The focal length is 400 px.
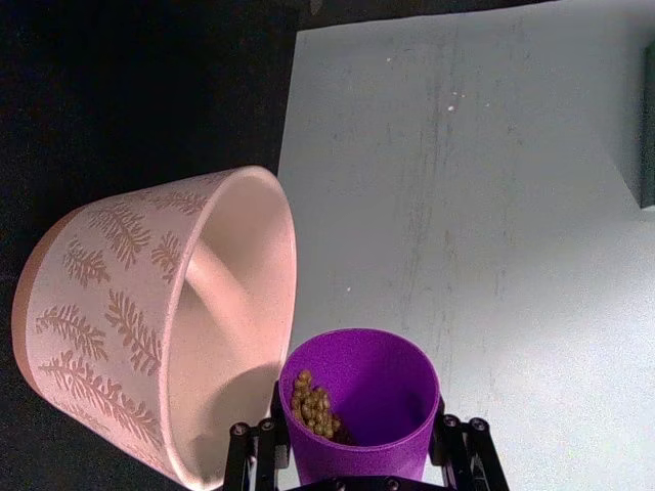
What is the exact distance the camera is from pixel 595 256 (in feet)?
2.02

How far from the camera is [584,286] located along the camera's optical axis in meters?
0.61

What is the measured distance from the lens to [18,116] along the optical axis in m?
0.14

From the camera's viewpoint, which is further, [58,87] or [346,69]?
[346,69]

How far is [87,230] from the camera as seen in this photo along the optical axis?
0.490ft

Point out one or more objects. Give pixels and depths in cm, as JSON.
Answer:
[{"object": "beans", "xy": [312, 403], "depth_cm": 15.0}, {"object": "fern-patterned bowl", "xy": [114, 317], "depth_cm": 12.6}, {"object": "cup", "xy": [374, 389], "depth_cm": 15.7}]

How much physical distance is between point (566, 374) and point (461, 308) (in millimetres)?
181

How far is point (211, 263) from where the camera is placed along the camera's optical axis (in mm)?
230

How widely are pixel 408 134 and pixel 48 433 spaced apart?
640 millimetres

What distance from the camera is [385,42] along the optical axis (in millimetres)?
719

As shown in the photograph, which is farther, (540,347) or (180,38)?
(540,347)

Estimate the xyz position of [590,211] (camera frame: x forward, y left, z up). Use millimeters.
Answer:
(625, -412, 55)

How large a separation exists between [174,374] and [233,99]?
202mm

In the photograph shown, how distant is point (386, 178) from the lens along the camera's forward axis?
0.69 m

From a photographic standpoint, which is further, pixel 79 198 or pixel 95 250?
pixel 79 198

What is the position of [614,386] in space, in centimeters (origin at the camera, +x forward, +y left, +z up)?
(59.5, -42.9, -20.9)

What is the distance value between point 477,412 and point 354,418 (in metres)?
0.55

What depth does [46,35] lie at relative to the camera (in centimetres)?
15.2
